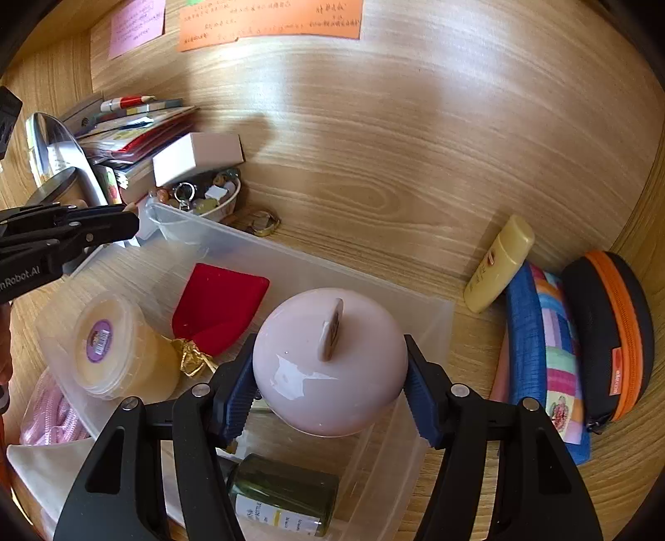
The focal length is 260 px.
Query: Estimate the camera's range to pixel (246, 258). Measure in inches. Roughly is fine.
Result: 7 inches
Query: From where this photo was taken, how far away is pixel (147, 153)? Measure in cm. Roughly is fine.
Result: 20 centimetres
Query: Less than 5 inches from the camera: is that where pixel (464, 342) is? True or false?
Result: False
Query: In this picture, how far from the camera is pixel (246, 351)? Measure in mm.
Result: 97 millimetres
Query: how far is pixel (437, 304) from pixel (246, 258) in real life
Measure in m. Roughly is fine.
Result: 0.13 metres
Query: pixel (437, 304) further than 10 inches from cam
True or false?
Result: False
